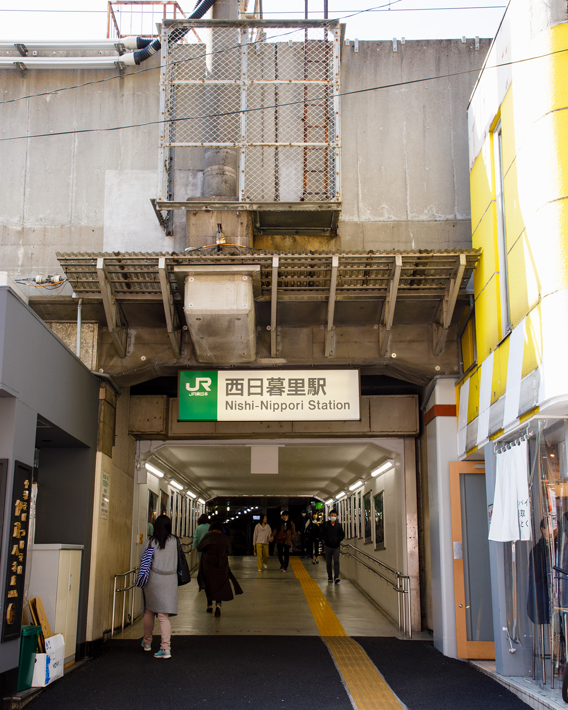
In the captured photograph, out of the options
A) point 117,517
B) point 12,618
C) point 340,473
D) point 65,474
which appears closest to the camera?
point 12,618

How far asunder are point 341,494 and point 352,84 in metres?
12.9

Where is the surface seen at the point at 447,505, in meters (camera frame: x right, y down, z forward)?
(2.03, 1.87, 7.99)

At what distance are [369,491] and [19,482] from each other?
31.1ft

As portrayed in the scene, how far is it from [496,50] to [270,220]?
3330 millimetres

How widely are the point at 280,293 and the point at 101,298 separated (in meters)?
2.24

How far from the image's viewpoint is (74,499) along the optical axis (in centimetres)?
770

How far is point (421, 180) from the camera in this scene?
909 cm

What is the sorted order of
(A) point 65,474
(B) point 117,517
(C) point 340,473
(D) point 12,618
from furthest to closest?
(C) point 340,473
(B) point 117,517
(A) point 65,474
(D) point 12,618

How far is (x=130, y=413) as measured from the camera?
10180mm

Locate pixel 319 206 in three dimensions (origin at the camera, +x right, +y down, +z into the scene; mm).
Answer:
(440, -1856, 8016)

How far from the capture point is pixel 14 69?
9320 millimetres

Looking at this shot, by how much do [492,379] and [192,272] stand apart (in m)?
3.60

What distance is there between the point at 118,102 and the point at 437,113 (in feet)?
15.2

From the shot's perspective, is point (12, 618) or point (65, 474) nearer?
point (12, 618)

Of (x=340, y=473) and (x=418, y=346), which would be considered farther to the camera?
(x=340, y=473)

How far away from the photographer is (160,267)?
743 cm

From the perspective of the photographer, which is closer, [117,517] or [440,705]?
[440,705]

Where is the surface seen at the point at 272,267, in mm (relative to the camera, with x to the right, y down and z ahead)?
(-129, -1018, 7453)

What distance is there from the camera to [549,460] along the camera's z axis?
5.53 m

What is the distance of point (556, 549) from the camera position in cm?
541

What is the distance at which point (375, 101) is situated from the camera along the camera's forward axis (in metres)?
9.35

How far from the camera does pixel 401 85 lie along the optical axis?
30.8ft
